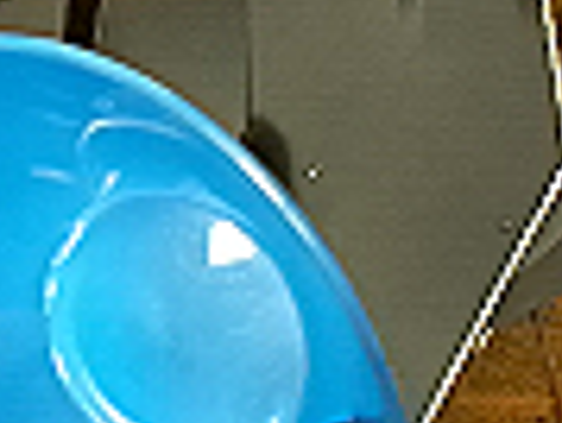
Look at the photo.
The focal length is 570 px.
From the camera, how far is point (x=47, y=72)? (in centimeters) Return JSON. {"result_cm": 13.1}
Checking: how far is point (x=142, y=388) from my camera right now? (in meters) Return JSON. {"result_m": 0.185}
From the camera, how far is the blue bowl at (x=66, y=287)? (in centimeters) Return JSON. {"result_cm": 19.0}
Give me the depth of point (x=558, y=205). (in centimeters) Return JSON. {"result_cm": 37.4}
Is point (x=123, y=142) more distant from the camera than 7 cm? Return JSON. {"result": true}
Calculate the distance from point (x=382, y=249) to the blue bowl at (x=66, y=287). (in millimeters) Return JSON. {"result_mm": 255}
